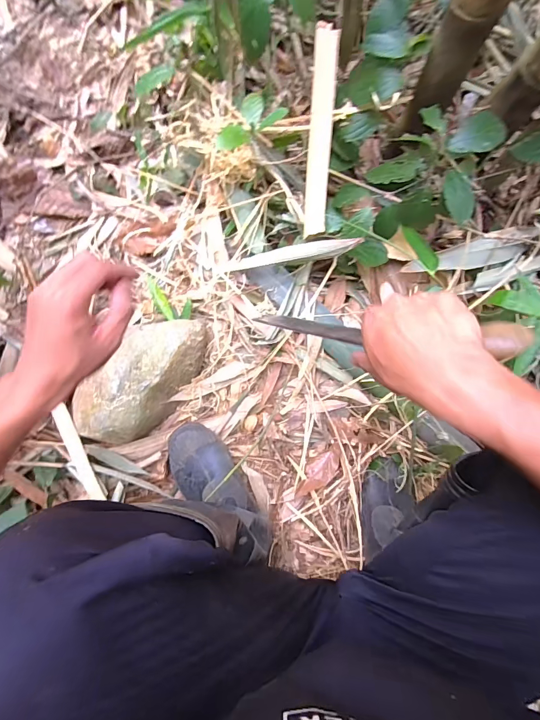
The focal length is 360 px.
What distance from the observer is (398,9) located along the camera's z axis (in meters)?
0.455

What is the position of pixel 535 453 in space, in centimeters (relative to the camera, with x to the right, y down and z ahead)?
(17.4, 6.1, 23.7)

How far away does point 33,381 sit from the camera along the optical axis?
308 mm

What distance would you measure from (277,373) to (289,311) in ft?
0.372

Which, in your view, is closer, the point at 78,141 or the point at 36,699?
the point at 36,699

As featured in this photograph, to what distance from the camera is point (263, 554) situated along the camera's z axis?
0.495 metres

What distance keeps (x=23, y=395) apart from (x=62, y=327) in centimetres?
6.7

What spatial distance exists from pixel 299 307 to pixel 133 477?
0.398m

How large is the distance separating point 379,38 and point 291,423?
56.4cm

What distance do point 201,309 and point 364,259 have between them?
0.305 meters

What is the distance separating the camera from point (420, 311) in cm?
29.7

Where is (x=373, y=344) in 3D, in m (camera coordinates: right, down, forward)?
(0.089, -0.014, 0.314)

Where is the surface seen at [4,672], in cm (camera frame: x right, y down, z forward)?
(-13.7, 16.1, 18.7)

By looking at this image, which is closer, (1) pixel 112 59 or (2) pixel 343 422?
(2) pixel 343 422

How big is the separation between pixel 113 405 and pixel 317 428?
340 mm

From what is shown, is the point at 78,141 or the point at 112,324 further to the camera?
the point at 78,141

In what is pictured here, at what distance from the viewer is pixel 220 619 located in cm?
29.3

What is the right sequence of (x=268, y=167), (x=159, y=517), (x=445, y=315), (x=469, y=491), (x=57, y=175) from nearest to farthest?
(x=445, y=315)
(x=159, y=517)
(x=469, y=491)
(x=268, y=167)
(x=57, y=175)

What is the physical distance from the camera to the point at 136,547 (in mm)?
240

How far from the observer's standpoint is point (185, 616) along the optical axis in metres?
0.261

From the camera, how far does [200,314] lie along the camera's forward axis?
67.6 cm

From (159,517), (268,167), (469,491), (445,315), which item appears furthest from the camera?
(268,167)

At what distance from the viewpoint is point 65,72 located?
0.812 metres
